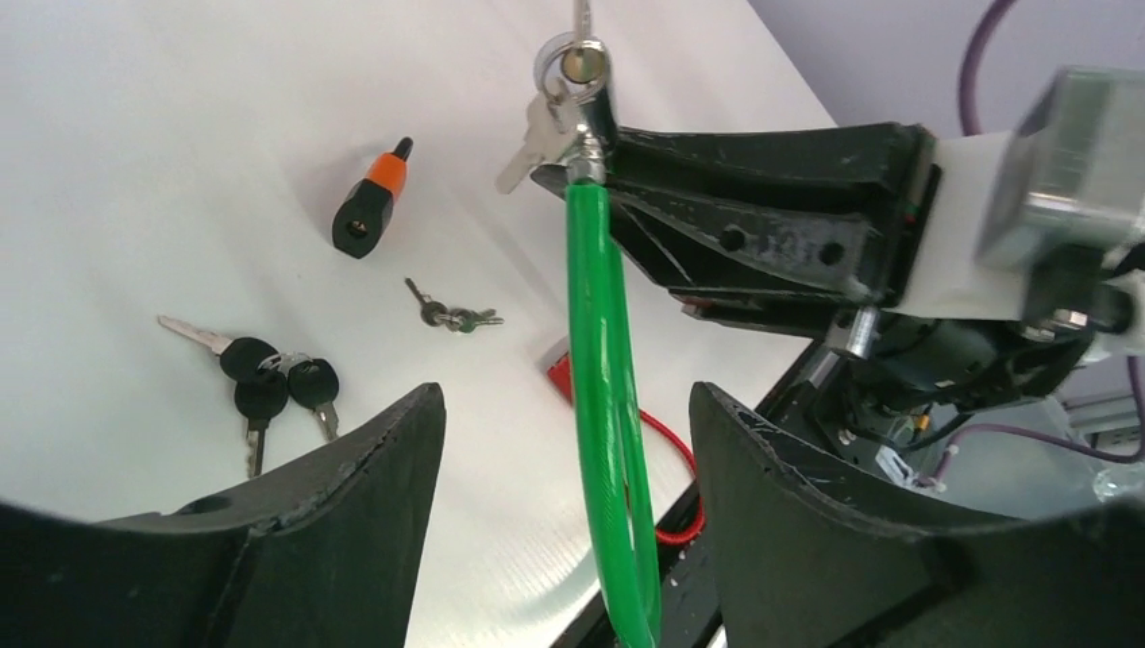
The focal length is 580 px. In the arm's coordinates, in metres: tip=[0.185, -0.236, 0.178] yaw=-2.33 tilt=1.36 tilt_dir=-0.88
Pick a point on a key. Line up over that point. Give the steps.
Key: at (312, 378)
Going straight down, the gripper lands at: (400, 492)
Gap right in the image ≈ -0.050 m
Gap up in the image ≈ 0.049 m
Image right, in the arm's axes = (cos(yaw), sin(yaw)) = (cos(-2.33), sin(-2.33)) = (-0.688, -0.725)
Image up, in the arm's axes = (-sin(yaw), cos(yaw)) = (0.725, -0.688)
Move = gap right × image right + gap up × image up = -0.050 × (-0.688, -0.725) + 0.049 × (0.725, -0.688) = (0.070, 0.003) m
Target = tip + move = (0.185, -0.236) + (0.070, 0.003) = (0.255, -0.233) m
Distance to move = √(0.070² + 0.003²) = 0.070 m
Lined up to begin with (within 0.02 m)? 0.070 ≥ 0.02, so no
